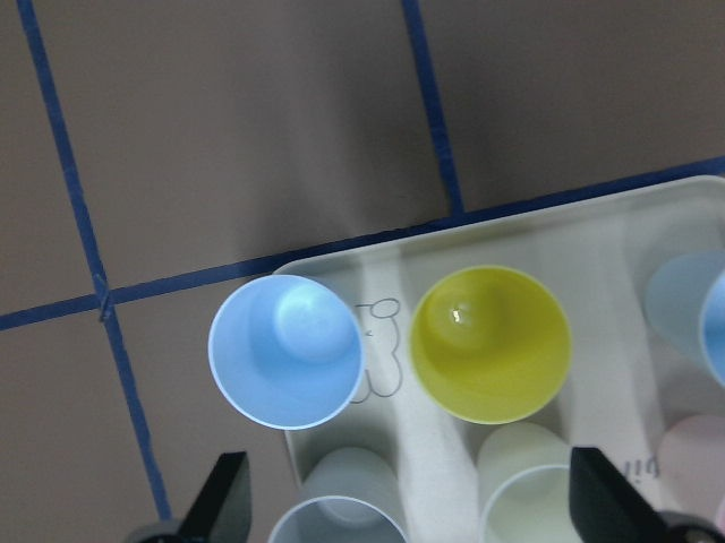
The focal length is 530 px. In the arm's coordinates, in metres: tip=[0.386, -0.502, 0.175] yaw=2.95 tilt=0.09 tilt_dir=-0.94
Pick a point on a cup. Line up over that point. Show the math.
Cup: pixel (286, 344)
Spot straight below the gripper: (405, 349)
Offset right in the image ≈ -0.074 m
Offset up in the image ≈ 0.006 m
Image right, in the arm's axes = (cos(yaw), sin(yaw)) = (cos(2.95), sin(2.95)) = (-0.982, 0.190)
Image up, in the arm's axes = (-sin(yaw), cos(yaw)) = (-0.190, -0.982)
Move = offset right × image right + offset up × image up = -0.074 × (-0.982, 0.190) + 0.006 × (-0.190, -0.982) = (0.072, -0.020) m
New position = tip + move = (0.386, -0.502) + (0.072, -0.020) = (0.458, -0.522) m
Distance to move = √(0.072² + (-0.020)²) = 0.075 m
Lined up before the move (within 0.02 m)? 0.075 ≥ 0.02, so no
